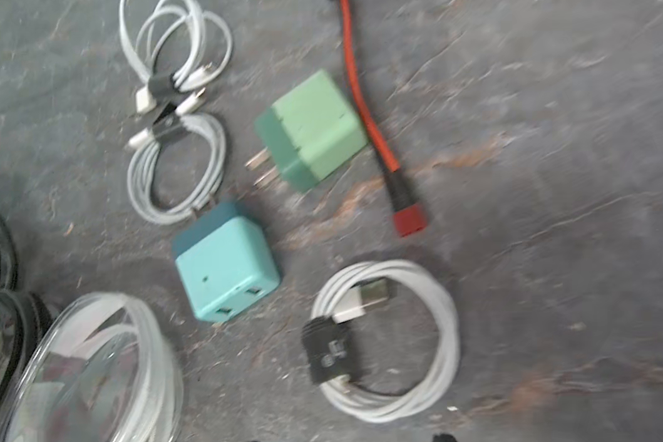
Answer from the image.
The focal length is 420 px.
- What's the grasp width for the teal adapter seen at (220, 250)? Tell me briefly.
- Around 4.5 centimeters across.
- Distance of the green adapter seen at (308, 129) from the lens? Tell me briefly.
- Roughly 20.7 centimeters.
